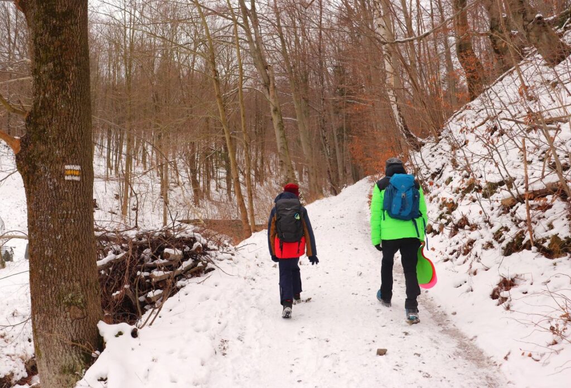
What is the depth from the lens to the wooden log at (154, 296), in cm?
545.3
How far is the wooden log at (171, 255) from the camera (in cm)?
599.6
